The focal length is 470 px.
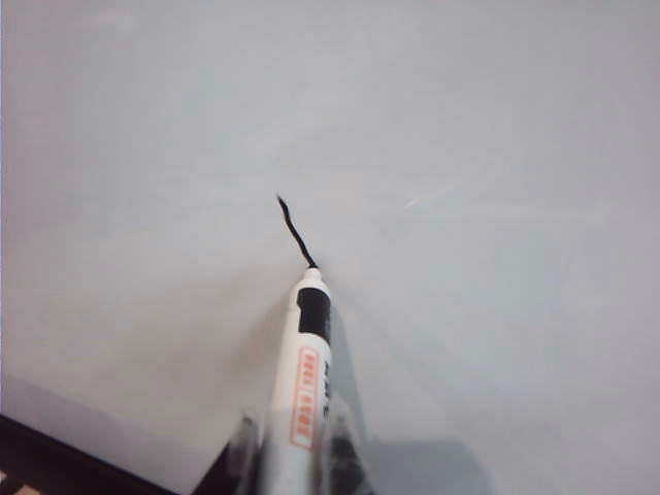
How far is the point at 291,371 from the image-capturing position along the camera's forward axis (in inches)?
4.51

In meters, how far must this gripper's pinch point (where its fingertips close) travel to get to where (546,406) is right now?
0.114

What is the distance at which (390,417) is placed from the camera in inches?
7.64

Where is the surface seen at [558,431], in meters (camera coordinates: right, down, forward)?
(0.080, 0.066, 0.169)

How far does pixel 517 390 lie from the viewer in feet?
0.564

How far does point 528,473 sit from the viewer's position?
179 mm

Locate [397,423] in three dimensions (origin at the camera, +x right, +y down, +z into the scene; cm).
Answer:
(2.5, 7.3, 19.4)

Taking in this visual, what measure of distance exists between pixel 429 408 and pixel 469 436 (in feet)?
0.060

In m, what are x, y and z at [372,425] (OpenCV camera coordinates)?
(0.016, 0.076, 0.200)

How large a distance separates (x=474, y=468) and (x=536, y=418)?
0.037 meters

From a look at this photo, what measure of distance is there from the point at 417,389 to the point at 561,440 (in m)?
0.053

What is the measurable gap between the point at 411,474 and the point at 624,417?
0.088 m

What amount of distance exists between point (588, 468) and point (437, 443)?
2.12 inches

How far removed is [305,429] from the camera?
0.096m

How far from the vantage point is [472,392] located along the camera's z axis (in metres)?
0.177

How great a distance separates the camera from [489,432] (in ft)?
0.587

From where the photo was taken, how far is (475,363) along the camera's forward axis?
17.6cm

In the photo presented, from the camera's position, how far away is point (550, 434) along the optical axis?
0.557 feet

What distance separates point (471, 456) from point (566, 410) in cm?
4.2
